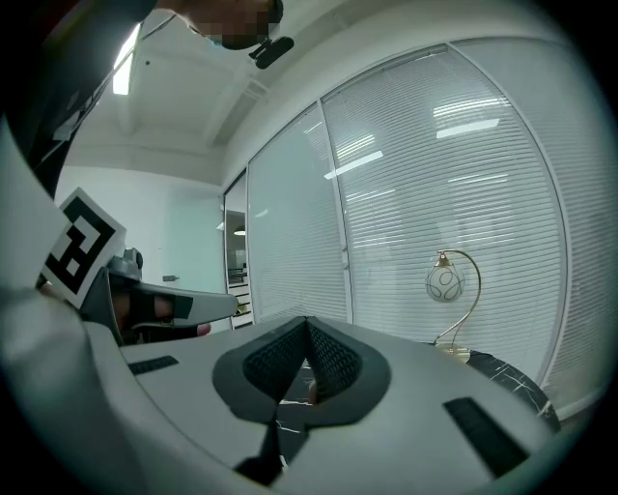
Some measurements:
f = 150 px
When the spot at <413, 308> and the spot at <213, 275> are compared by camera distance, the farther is the spot at <213, 275>.
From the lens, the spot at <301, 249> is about 1.01 m away.
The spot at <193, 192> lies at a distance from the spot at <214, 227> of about 0.71 m.
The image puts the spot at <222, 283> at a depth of 2.19 m.
